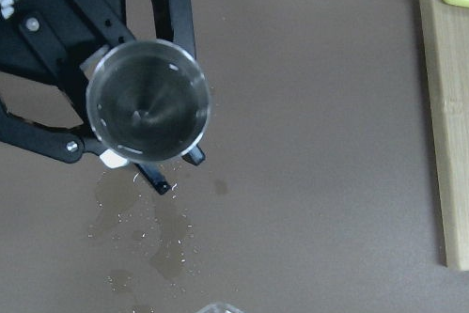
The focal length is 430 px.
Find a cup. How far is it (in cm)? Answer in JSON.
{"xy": [148, 91], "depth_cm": 18.8}
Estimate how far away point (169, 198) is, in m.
0.38
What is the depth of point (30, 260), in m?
0.38
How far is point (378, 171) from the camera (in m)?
0.39
